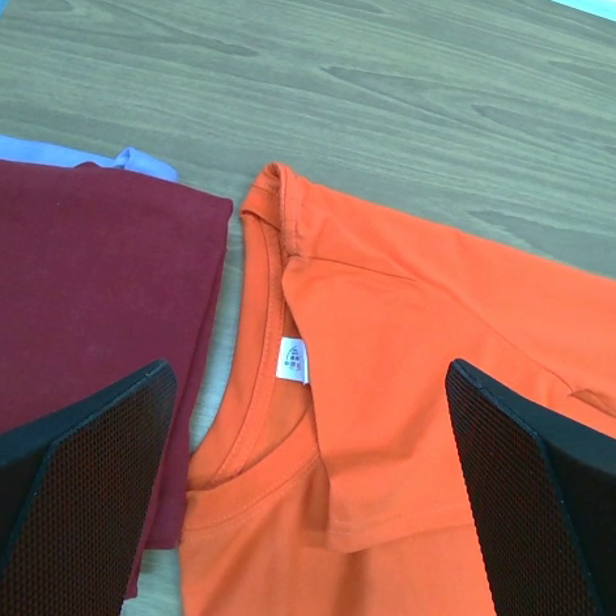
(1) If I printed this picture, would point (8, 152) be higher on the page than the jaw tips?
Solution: yes
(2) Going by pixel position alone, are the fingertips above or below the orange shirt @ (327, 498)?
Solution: above
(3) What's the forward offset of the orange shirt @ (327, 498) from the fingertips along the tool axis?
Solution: approximately 2.0 centimetres
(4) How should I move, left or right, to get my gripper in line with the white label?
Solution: left
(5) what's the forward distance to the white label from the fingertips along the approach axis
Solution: approximately 9.4 centimetres
